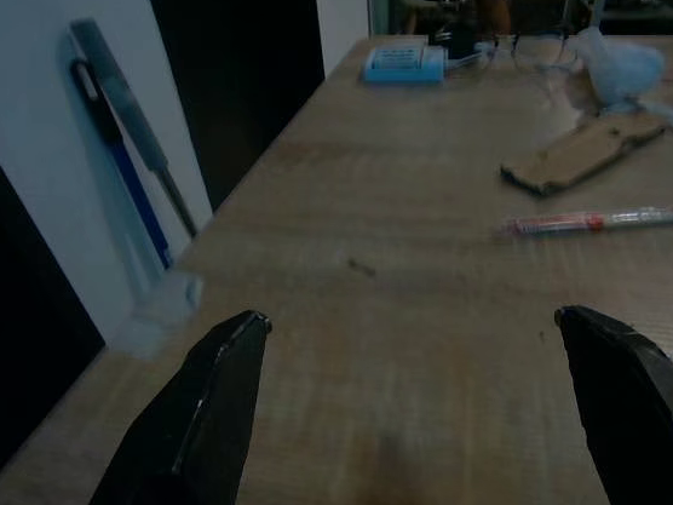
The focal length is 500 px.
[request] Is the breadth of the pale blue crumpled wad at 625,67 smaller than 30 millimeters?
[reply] no
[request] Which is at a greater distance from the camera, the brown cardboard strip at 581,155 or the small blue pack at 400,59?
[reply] small blue pack
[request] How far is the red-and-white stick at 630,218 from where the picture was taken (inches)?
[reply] 11.2
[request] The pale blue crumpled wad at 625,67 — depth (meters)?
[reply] 0.423
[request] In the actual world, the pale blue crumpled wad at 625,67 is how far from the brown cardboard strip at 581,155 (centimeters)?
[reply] 13.6
